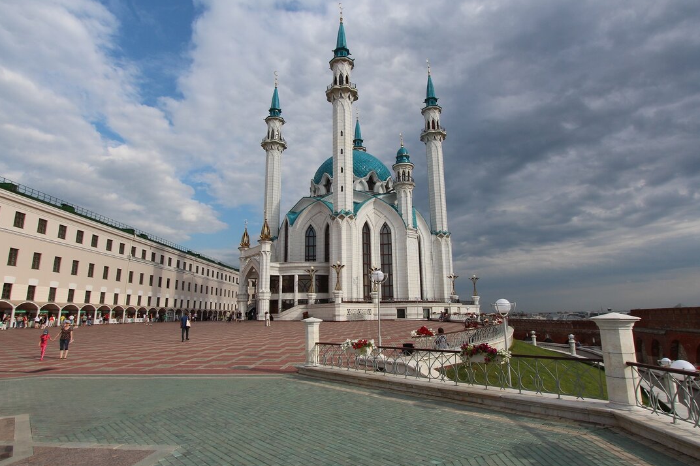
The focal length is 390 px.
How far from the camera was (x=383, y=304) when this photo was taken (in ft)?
129

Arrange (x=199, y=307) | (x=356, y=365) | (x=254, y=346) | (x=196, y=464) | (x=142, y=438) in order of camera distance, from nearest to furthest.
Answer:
(x=196, y=464) < (x=142, y=438) < (x=356, y=365) < (x=254, y=346) < (x=199, y=307)

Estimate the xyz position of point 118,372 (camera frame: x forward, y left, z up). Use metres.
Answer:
(10.00, 6.03, -3.65)

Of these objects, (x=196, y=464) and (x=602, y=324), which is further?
(x=602, y=324)

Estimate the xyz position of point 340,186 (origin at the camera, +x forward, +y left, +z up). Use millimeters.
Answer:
(39832, 971, 4806)

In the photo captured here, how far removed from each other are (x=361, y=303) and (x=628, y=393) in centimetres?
3177

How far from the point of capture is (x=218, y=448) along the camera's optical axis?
4566 millimetres

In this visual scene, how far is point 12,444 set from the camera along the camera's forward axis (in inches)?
186

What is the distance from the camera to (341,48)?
43228 millimetres

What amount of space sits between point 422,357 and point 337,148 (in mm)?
32951

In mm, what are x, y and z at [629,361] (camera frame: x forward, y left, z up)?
(5458, -3942, -1808)

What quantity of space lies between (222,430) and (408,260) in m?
38.8

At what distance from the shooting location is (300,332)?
888 inches

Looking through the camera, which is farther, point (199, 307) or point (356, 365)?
point (199, 307)

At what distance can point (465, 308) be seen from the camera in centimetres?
4376

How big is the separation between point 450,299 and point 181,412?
4138cm

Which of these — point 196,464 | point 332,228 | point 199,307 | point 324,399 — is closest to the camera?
point 196,464

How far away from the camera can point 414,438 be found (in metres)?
4.85

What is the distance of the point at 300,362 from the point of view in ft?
37.8

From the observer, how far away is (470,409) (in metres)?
6.38

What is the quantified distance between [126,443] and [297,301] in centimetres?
3575

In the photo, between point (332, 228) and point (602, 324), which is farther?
point (332, 228)

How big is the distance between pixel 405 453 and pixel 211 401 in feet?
13.1
